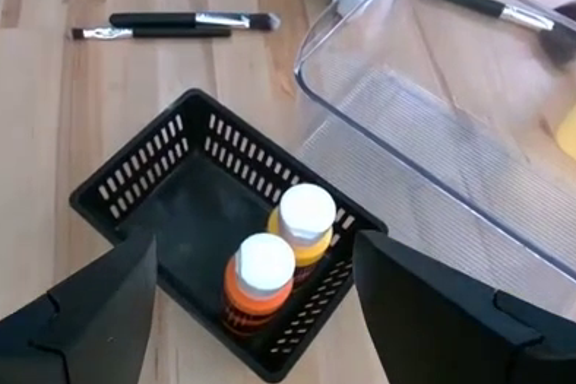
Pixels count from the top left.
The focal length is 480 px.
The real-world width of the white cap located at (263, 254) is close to 0.03m.
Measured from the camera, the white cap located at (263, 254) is 0.22m away.
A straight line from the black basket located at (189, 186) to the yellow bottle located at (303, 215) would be 0.13m long.
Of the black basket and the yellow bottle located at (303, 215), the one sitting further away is the black basket.
